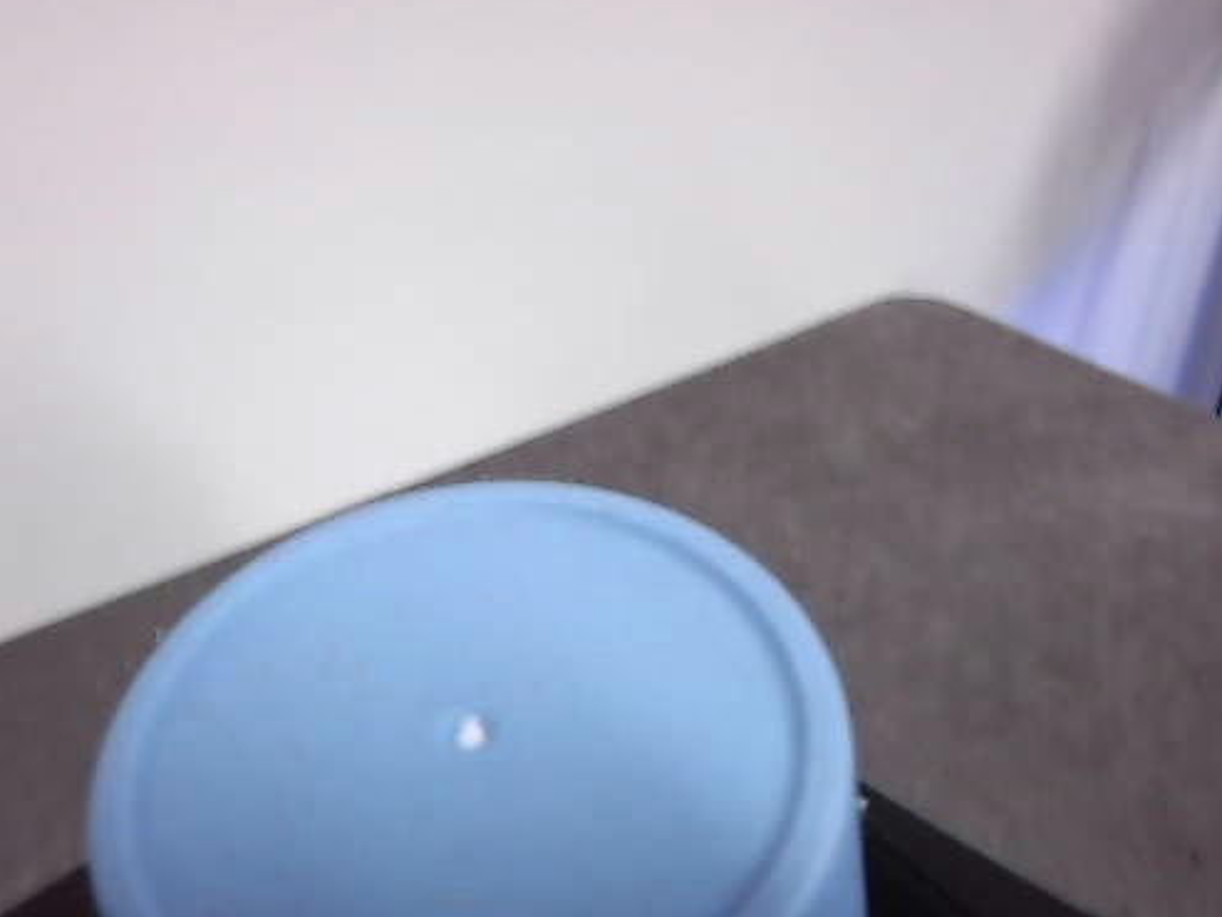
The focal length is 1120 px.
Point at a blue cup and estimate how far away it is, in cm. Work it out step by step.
Position in the image: (477, 829)
Opposite edges: (90, 830), (856, 830)
Size in pixels = 856 − 90 = 766 px
True size ≈ 5.7 cm
Distance = focal length × true size ÷ size in pixels = 1120 × 5.7 ÷ 766 = 8.3 cm
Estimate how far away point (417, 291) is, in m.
0.752
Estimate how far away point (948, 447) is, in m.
0.870
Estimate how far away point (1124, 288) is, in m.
1.216
